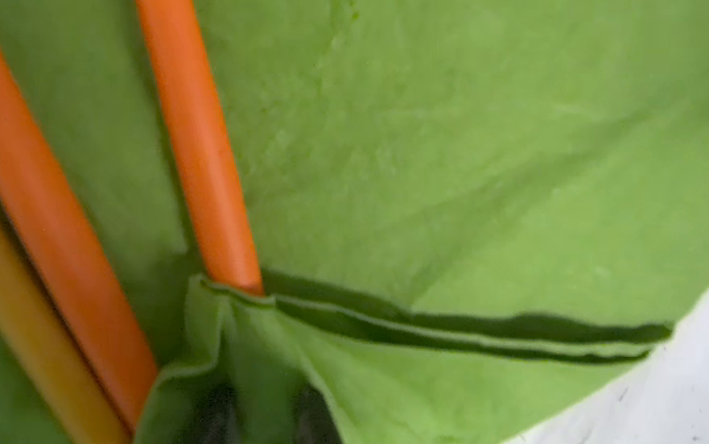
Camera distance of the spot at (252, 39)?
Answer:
7.9 centimetres
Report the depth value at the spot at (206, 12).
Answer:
7.5 centimetres
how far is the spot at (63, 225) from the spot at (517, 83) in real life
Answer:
7.8 centimetres
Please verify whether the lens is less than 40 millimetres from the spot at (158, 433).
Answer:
No
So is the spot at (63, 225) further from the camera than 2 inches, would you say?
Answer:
Yes
